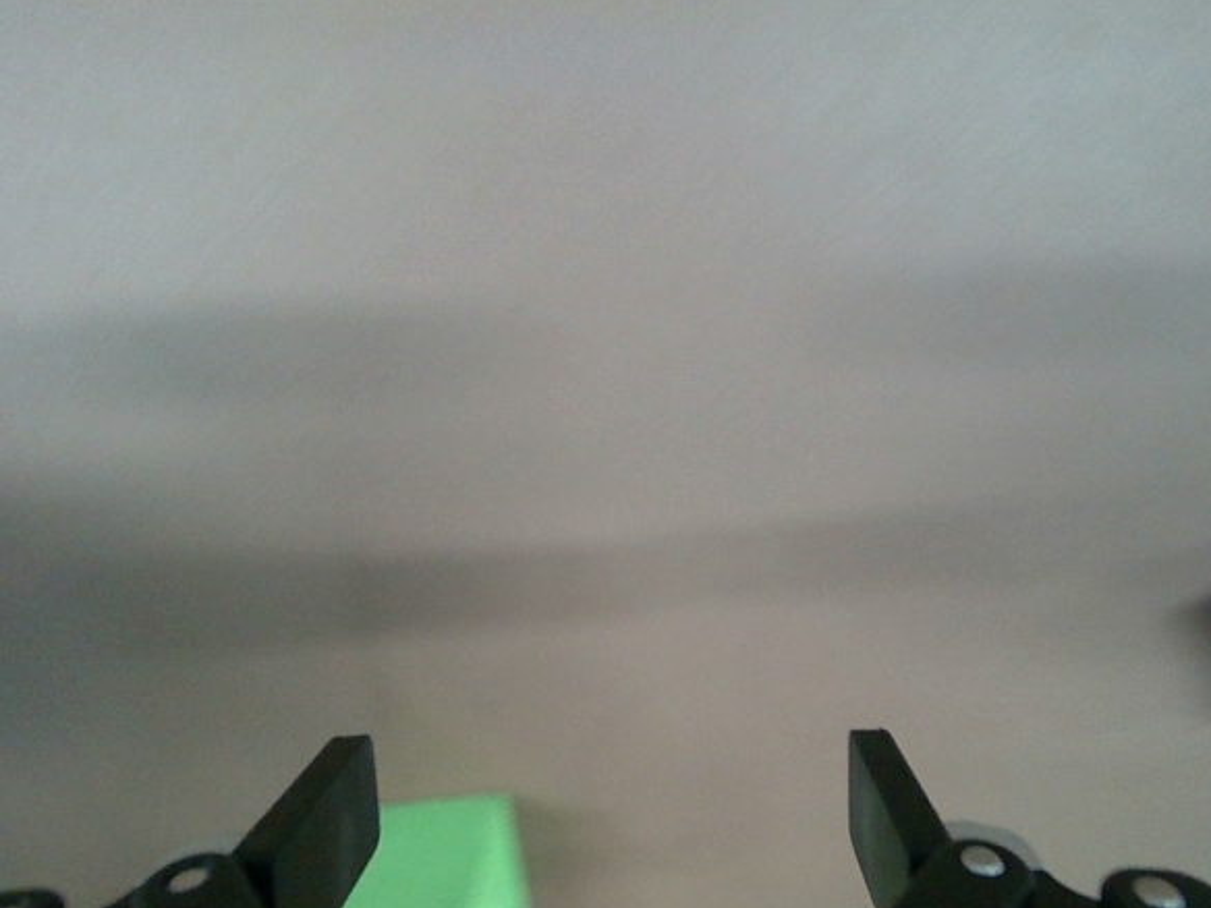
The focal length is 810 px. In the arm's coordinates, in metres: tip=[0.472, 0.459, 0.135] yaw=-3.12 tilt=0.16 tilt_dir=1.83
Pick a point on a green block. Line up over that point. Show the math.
Green block: at (432, 867)
Where the gripper would land: (620, 513)
Offset right in the picture ≈ -0.074 m
Offset up in the picture ≈ -0.126 m
Picture right, in the arm's axes = (cos(yaw), sin(yaw)) = (cos(-3.12), sin(-3.12)) = (-1.000, -0.022)
Picture up, in the arm's axes = (-sin(yaw), cos(yaw)) = (0.022, -1.000)
Move = offset right × picture right + offset up × picture up = -0.074 × (-1.000, -0.022) + (-0.126) × (0.022, -1.000) = (0.071, 0.128) m
Target = tip + move = (0.472, 0.459) + (0.071, 0.128) = (0.543, 0.587) m
Distance to move = √(0.071² + 0.128²) = 0.146 m
Lined up before moving (within 0.02 m)? 0.146 ≥ 0.02, so no
